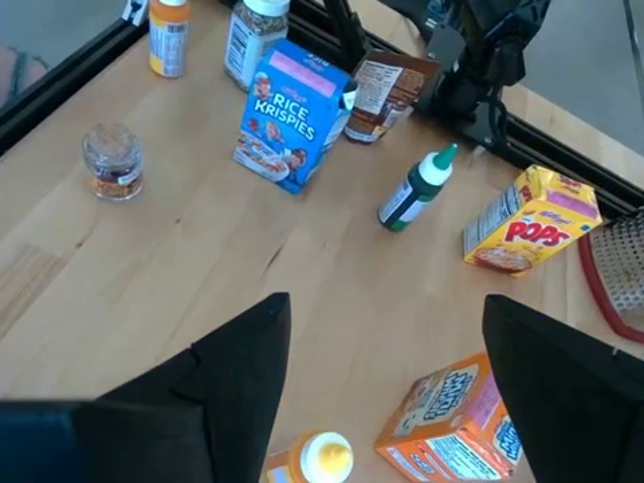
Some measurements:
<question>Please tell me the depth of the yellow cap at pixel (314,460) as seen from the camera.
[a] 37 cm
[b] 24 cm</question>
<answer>b</answer>
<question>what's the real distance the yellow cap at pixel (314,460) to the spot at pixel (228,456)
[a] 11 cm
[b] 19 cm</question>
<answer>b</answer>
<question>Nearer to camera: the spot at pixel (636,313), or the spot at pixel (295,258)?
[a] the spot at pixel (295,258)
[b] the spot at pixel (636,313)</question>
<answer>a</answer>
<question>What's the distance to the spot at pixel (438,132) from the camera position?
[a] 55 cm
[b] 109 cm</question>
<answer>a</answer>
